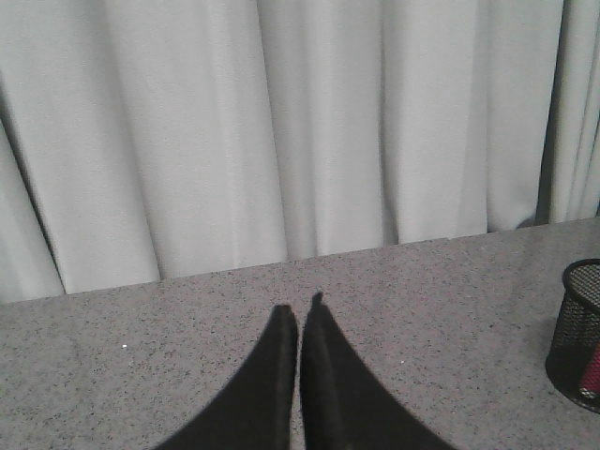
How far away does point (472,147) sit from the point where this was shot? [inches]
approximately 22.9 inches
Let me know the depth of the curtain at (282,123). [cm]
approximately 54.1 centimetres
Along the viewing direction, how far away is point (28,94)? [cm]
approximately 44.1 centimetres
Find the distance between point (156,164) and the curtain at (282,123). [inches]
approximately 6.1 inches
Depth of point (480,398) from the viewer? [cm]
approximately 39.1 centimetres
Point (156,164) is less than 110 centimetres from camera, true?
yes
